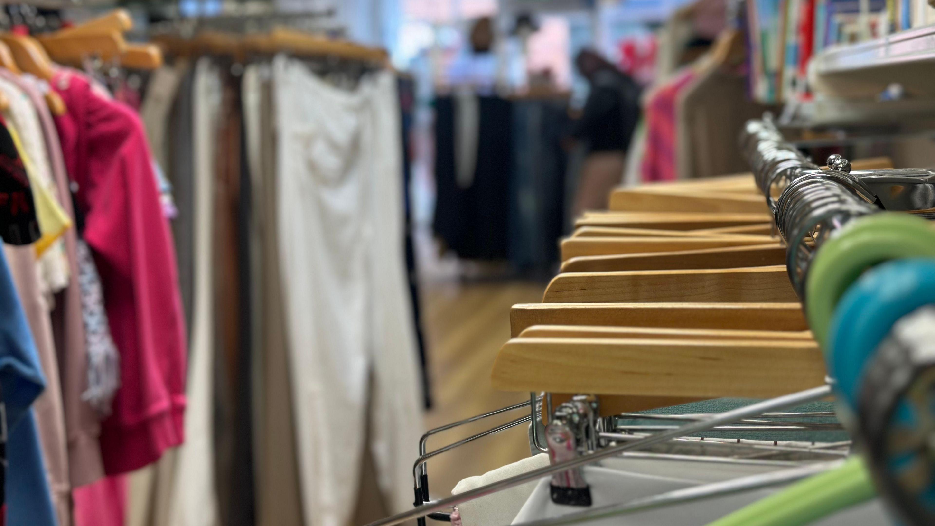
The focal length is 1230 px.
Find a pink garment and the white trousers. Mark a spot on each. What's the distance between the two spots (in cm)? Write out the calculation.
Pink garment: pixel (128, 271), depth ~ 185.9 cm
White trousers: pixel (344, 288), depth ~ 263.6 cm
Gap in the image plane ~ 25.2 cm
Depth gap = 263.6 - 185.9 = 77.7 cm
Distance = sqrt(gap in the image plane**2 + depth gap**2) = sqrt(25.2**2 + 77.7**2) = 81.7 cm
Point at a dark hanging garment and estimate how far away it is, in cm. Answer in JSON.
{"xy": [409, 250], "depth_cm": 290.4}
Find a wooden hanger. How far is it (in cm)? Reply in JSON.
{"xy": [659, 366], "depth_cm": 102.1}
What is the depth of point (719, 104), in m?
2.638
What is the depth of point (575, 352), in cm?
103.1
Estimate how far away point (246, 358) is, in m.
2.428
